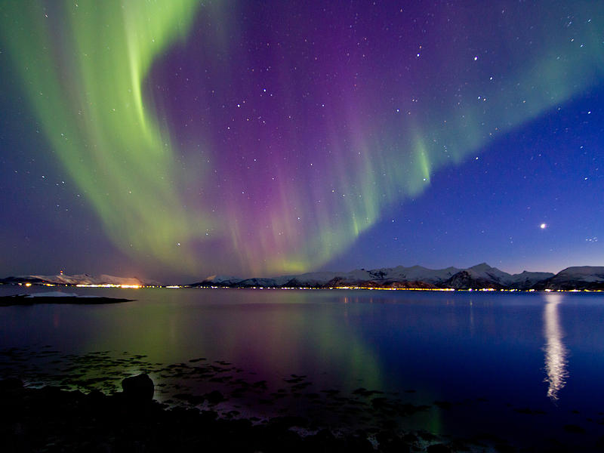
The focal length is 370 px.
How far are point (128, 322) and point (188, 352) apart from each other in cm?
2767

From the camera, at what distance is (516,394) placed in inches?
740

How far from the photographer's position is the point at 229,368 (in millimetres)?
23765

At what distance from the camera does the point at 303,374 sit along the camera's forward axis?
22.4 meters

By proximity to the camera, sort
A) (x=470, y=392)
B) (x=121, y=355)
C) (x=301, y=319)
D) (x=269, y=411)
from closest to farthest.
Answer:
(x=269, y=411)
(x=470, y=392)
(x=121, y=355)
(x=301, y=319)

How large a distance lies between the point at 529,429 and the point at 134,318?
189 feet

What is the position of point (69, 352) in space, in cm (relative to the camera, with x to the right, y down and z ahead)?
(-1749, 958, 2793)

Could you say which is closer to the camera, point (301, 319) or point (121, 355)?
point (121, 355)

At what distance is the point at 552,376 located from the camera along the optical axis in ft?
76.2

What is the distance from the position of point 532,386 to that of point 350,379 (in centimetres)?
1041

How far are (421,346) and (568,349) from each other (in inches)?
537

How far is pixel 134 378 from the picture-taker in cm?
1558

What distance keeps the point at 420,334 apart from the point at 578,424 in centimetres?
3030

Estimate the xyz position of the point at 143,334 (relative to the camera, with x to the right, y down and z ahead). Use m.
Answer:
(-17.22, 11.82, 40.02)

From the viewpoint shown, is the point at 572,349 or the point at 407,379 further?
the point at 572,349

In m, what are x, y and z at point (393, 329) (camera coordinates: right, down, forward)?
(12.35, 13.90, 48.76)

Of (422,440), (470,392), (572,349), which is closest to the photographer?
(422,440)

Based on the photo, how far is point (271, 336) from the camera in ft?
133

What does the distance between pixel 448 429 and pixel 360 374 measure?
31.1 feet

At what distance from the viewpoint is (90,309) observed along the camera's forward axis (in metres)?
75.7

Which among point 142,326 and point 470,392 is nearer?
point 470,392

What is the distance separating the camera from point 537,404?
17.1 meters

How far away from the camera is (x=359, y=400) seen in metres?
16.8
